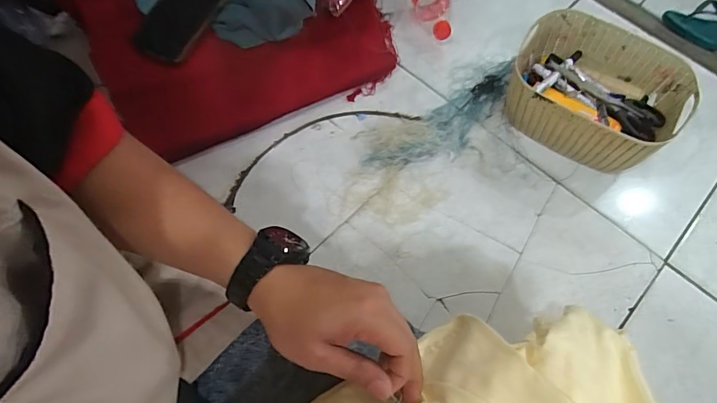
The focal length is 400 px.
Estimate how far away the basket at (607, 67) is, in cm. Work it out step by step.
Edge pixels: (517, 54), (681, 129)
Real size ≈ 28.7 cm
Size in pixels = √((681 − 517)² + (129 − 54)²) = 180 px
Depth = focal length × real size ÷ size in pixels = 400 × 28.7 ÷ 180 = 63.8 cm
